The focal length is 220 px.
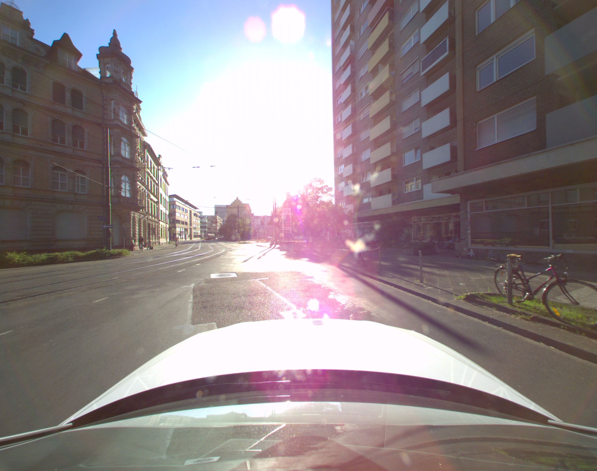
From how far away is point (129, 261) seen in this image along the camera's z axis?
1482cm

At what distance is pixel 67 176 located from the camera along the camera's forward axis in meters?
20.8

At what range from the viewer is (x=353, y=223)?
1260 inches

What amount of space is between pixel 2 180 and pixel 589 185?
117ft

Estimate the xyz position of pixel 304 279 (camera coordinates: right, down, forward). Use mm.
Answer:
(65, 1600, 7925)

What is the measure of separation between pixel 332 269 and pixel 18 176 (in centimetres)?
2709

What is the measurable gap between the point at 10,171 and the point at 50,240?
594 centimetres

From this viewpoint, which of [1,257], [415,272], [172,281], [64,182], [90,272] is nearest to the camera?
[172,281]

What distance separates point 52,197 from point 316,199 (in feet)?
136

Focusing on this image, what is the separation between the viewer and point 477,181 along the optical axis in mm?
9684

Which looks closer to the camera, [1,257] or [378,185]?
[1,257]

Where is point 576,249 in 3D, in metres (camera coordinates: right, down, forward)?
(9.70, 0.55, 7.92)

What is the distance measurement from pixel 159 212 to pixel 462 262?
51362 millimetres

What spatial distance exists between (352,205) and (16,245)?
33.2 metres

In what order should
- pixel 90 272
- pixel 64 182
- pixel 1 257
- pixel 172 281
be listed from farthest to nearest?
1. pixel 64 182
2. pixel 1 257
3. pixel 90 272
4. pixel 172 281

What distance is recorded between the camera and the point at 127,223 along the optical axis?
25.2 metres

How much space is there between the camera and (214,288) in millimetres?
6483

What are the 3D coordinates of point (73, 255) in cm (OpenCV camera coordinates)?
(-1737, 157, 1693)

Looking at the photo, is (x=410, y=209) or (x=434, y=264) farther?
(x=410, y=209)

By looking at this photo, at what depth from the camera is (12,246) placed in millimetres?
18059

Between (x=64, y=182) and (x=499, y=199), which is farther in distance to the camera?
(x=64, y=182)

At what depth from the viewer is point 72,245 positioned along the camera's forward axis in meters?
20.9

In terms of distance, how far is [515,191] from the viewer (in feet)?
31.5
